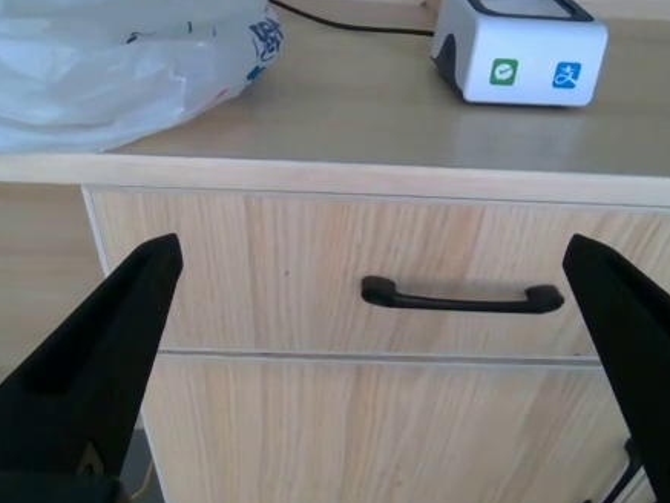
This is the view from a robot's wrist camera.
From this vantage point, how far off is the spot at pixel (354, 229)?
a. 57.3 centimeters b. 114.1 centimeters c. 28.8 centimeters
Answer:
c
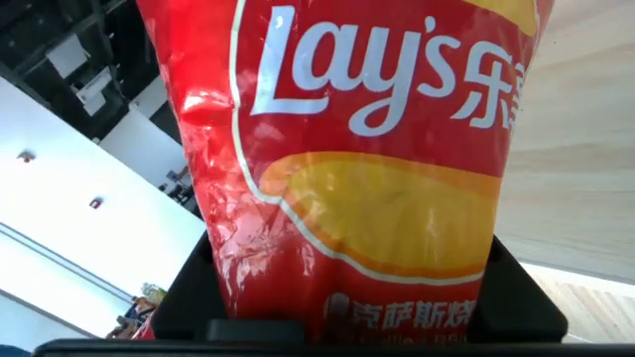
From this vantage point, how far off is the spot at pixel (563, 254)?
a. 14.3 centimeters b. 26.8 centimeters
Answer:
b
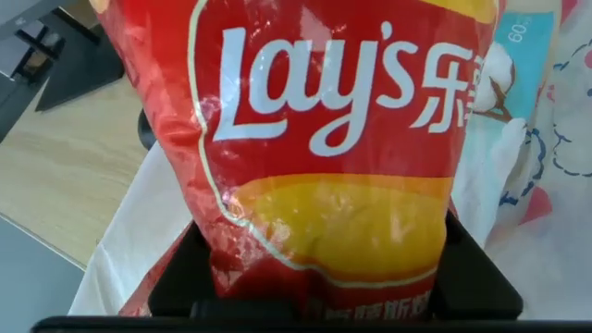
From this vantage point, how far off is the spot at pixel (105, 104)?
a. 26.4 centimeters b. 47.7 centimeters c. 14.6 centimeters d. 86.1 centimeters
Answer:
b
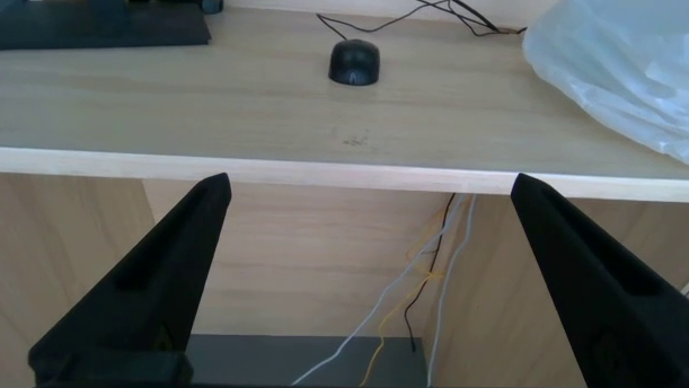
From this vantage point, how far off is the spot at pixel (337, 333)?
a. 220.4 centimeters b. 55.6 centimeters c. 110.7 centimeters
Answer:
c
